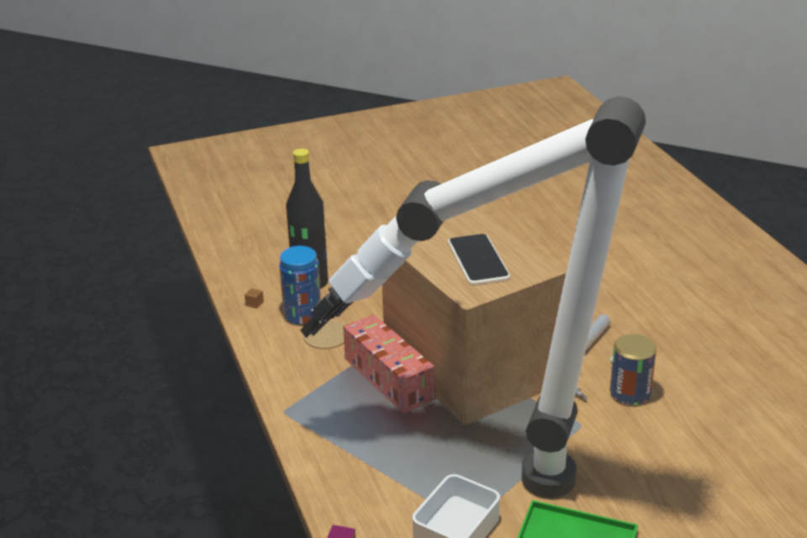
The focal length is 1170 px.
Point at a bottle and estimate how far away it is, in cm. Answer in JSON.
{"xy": [307, 214], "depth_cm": 232.6}
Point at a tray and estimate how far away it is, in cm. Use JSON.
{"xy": [457, 510], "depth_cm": 187.0}
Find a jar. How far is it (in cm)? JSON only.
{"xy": [299, 283], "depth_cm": 226.3}
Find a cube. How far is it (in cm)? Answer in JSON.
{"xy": [254, 298], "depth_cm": 236.0}
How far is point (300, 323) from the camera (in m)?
2.313
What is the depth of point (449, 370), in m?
2.036
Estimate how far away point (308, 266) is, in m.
2.255
